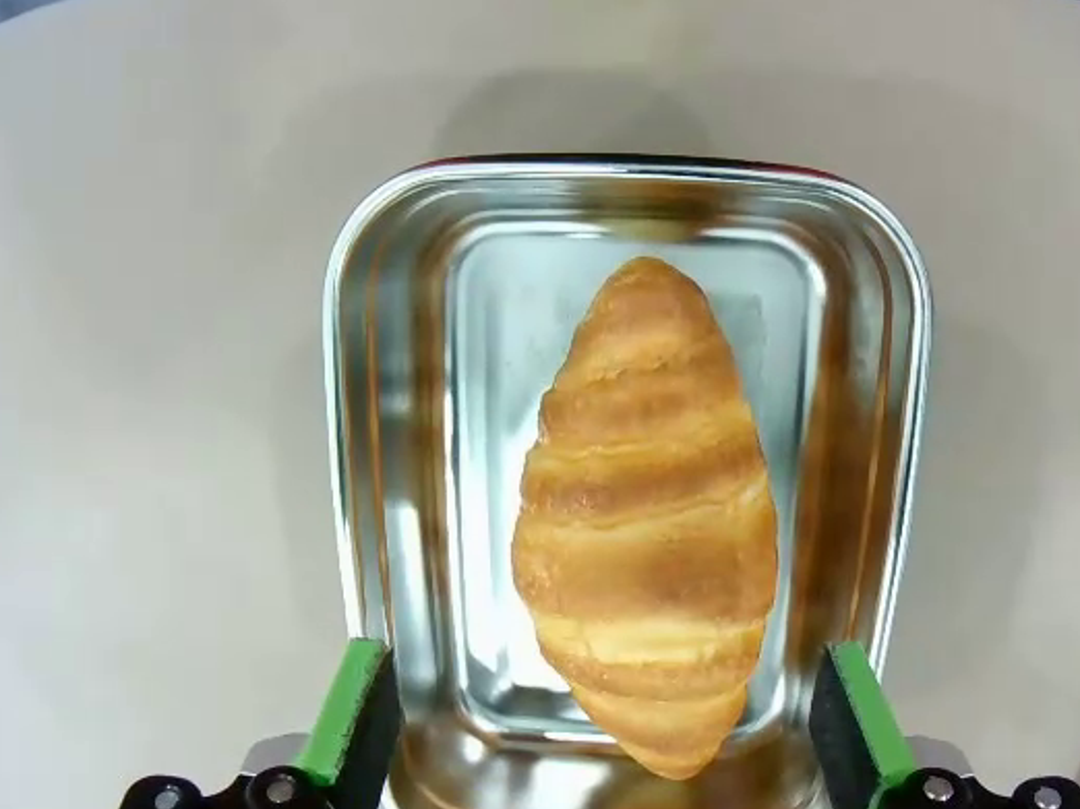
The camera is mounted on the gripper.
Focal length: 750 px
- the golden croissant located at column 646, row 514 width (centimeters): 6.2
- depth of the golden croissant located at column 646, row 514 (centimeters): 16.7
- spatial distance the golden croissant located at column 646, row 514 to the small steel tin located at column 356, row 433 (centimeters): 6.9
